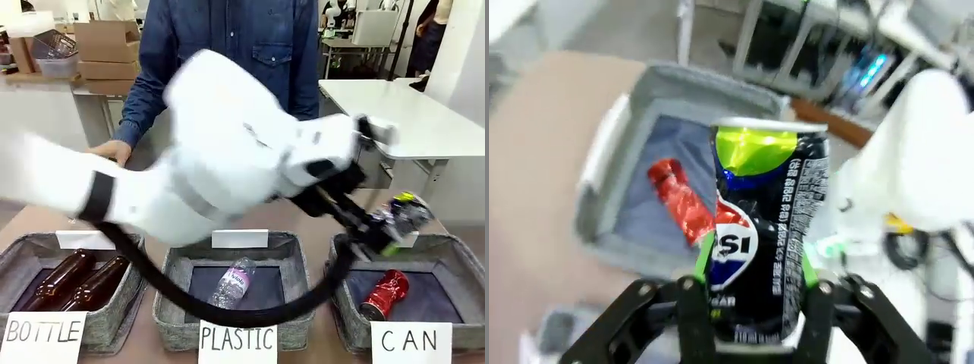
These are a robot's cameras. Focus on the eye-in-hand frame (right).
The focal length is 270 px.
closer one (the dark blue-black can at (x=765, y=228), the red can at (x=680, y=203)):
the dark blue-black can
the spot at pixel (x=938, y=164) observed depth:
0.22 meters
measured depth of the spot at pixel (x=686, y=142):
0.44 meters
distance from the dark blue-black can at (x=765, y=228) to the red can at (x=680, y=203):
0.27 meters
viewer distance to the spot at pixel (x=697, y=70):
0.39 meters
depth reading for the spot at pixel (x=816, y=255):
0.55 meters
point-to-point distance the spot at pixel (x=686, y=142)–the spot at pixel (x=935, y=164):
0.36 meters
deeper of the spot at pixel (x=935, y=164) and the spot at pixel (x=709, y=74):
the spot at pixel (x=709, y=74)
